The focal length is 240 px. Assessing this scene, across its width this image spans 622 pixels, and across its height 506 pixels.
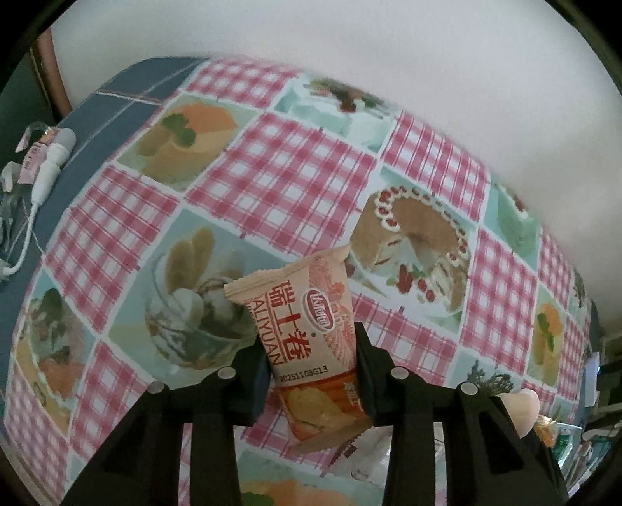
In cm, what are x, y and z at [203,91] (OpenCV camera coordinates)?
(-12.5, -20.5, 20.2)

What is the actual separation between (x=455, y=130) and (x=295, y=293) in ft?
0.963

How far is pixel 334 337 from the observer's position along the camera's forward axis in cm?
9.2

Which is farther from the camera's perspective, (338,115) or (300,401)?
(338,115)

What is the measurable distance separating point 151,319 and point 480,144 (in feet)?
1.277

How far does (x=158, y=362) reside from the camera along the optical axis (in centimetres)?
12.5

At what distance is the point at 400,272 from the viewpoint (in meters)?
0.171

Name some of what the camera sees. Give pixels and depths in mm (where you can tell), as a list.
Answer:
- picture tablecloth (280, 179): 182 mm
- white cable (43, 179)

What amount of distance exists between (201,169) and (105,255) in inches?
4.32

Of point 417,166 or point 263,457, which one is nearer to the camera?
point 263,457

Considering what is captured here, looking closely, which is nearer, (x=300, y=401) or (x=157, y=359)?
(x=300, y=401)

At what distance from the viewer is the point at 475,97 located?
0.575 ft

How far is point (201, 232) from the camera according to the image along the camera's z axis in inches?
6.25

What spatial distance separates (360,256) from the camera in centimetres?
17.0

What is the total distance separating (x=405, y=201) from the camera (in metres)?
0.193

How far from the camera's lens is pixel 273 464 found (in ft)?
0.374

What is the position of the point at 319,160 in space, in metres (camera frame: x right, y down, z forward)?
(0.008, -0.093, 0.193)

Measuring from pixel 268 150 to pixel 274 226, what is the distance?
3.03 inches
